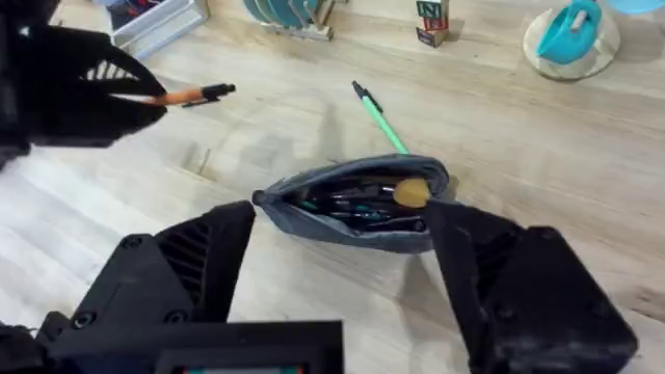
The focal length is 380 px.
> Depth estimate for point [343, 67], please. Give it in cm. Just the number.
55.9
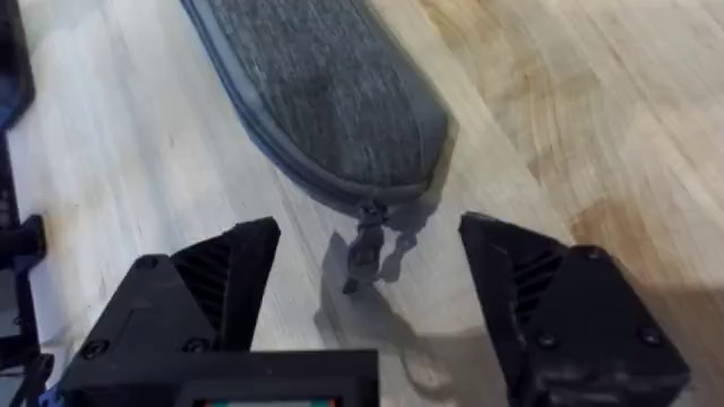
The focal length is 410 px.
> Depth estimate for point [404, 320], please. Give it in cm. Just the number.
21.8
